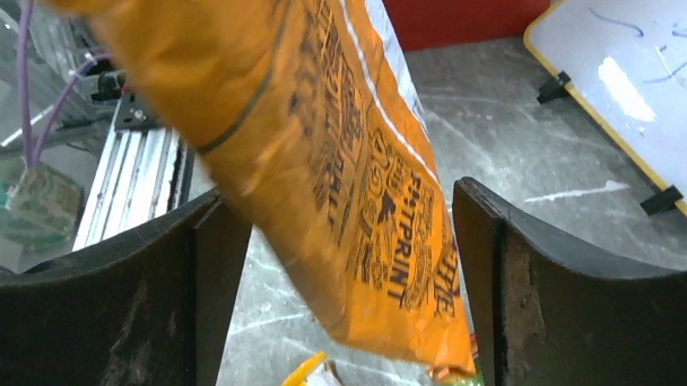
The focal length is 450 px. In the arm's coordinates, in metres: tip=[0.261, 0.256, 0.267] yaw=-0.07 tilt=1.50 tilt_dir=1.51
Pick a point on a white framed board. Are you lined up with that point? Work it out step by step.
White framed board: pixel (644, 54)
Where the gripper would land if lowered vertically: (398, 336)
Offset right in the image ≈ 0.245 m
Offset up in the image ≈ 0.233 m
Image right, in the arm's axes = (cos(yaw), sin(yaw)) = (cos(-0.07), sin(-0.07)) = (0.998, -0.070)
Image up, in the arm's axes = (-sin(yaw), cos(yaw)) = (0.070, 0.998)
Move = offset right × image right + offset up × image up = 0.245 × (0.998, -0.070) + 0.233 × (0.070, 0.998) = (0.261, 0.215) m
Target = tip + move = (0.261, 0.256) + (0.261, 0.215) = (0.522, 0.471) m
Distance to move = √(0.261² + 0.215²) = 0.338 m
Lined up (within 0.02 m)? 0.338 ≥ 0.02, so no
